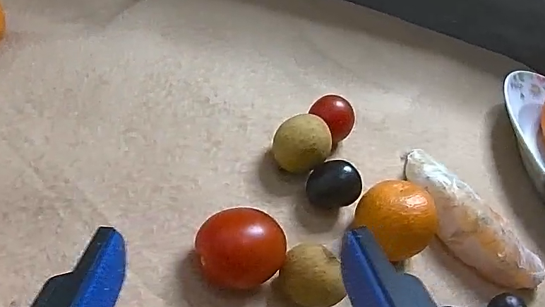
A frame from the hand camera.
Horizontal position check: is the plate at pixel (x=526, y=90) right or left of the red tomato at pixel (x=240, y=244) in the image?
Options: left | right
right
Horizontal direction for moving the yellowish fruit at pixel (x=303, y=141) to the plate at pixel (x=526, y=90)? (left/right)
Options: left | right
right
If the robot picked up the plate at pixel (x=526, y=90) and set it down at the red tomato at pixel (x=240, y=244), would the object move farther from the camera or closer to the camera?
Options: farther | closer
closer
